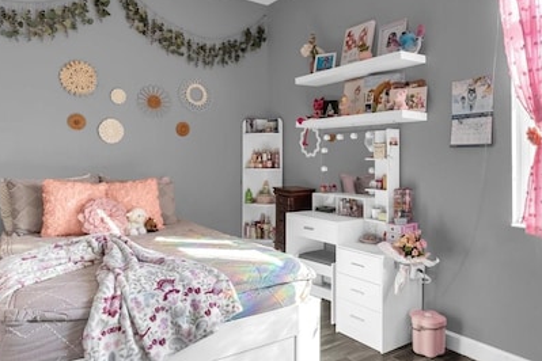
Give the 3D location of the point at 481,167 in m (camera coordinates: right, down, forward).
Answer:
(1.28, -0.08, 2.59)

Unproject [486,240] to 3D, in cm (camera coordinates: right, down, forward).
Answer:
(131, 36, 259)

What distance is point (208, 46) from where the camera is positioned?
163 inches

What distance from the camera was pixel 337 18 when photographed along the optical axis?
3.65 m

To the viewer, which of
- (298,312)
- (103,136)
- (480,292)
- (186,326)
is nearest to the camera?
(186,326)

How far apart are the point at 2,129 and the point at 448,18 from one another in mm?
3276

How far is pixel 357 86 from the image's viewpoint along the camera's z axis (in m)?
3.41

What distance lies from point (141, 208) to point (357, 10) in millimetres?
2302

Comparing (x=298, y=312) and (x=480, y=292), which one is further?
(x=480, y=292)

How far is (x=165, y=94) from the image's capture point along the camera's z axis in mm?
3930

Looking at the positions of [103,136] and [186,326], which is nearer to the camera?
[186,326]

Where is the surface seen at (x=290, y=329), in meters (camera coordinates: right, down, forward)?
(0.10, 0.73, 2.17)

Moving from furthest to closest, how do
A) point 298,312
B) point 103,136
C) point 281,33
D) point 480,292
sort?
point 281,33
point 103,136
point 480,292
point 298,312

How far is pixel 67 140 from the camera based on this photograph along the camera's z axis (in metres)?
3.51

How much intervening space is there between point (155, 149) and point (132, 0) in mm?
1307

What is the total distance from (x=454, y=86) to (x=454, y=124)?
24 cm

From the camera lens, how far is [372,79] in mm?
3271

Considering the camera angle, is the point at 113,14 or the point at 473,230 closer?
the point at 473,230

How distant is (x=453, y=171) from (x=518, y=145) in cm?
43

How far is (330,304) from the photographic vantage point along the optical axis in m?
3.48

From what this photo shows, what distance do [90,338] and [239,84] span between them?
124 inches

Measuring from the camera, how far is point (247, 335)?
2.04 metres

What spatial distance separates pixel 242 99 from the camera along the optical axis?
14.4 ft
